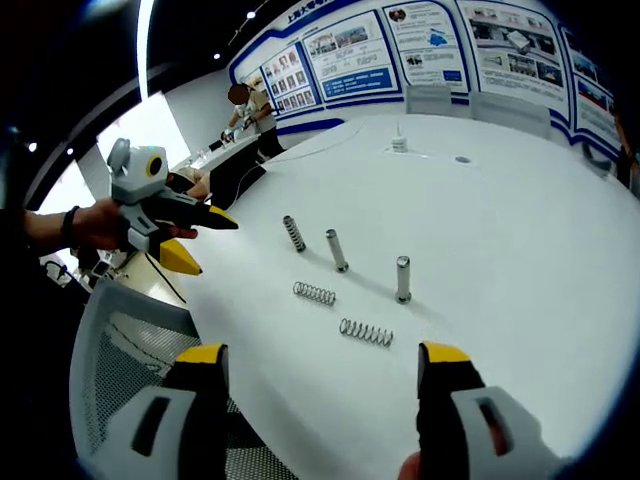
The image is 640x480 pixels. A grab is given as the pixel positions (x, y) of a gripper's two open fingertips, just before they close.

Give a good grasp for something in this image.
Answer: [[379, 283], [427, 280]]

